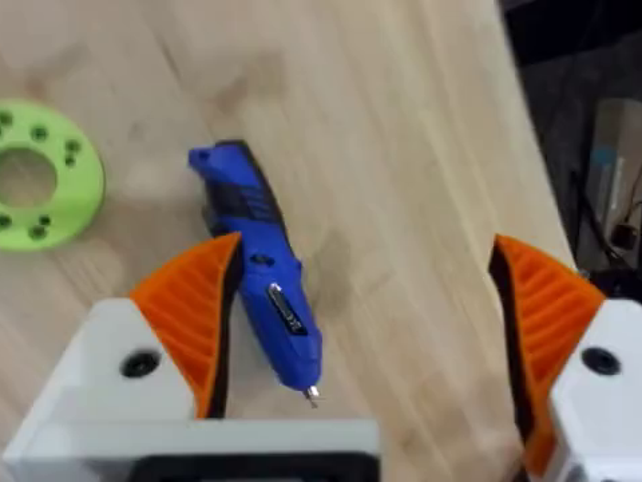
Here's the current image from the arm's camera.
please estimate depth for point x=351, y=27
Report lengths in cm. No need to be exact.
42
Using depth, how far is point x=189, y=222 from point x=27, y=348? Report lengths in cm. No need to be exact.
13
which is deeper point x=27, y=348 or point x=234, y=415
point x=234, y=415
Find the depth of point x=490, y=394. Report lengths in cm. No need to be exact.
54
How far away does point x=555, y=106 sit from the point where this was shot? Report lengths in cm. No need to be exact.
192
Any idea how far point x=351, y=27 is from point x=555, y=106? Report lengths in cm. No need to be exact.
181
How distant is point x=27, y=234 from point x=490, y=394? Report lengths in cm. No need to be exact.
47
is point x=27, y=234 more distant from the lens than point x=189, y=222
Write 1 for yes and 0 for no.
0
